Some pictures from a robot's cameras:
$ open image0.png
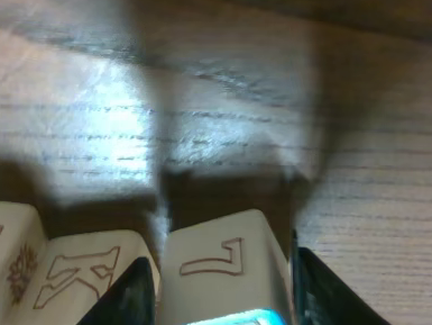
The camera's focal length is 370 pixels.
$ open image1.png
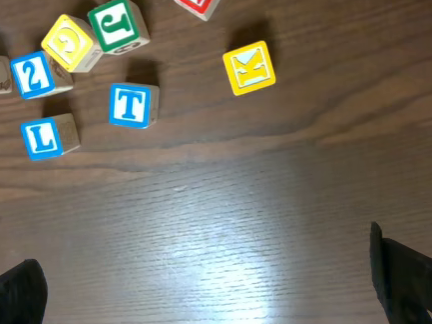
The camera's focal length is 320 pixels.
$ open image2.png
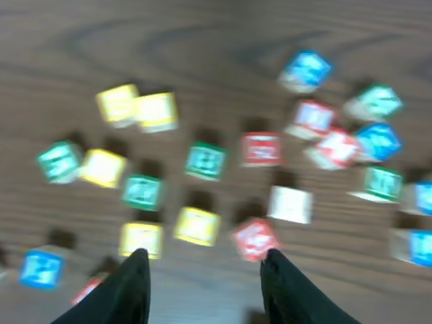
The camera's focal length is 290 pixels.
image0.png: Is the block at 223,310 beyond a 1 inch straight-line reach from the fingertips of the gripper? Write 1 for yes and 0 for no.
0
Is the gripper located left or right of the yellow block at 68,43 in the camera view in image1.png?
Right
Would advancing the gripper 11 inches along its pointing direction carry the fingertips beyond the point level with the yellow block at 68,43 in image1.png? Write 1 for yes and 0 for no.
1
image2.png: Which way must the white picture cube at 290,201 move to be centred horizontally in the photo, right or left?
Left
